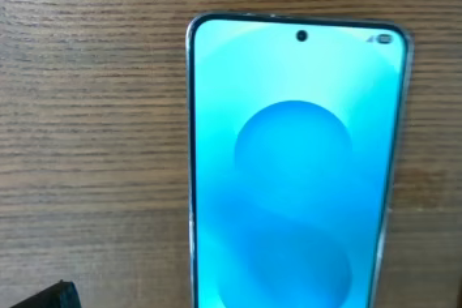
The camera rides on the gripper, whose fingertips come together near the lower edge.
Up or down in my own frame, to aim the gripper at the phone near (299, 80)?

up

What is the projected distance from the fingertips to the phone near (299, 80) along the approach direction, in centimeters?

6 cm

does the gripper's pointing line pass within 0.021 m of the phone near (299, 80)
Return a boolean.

false

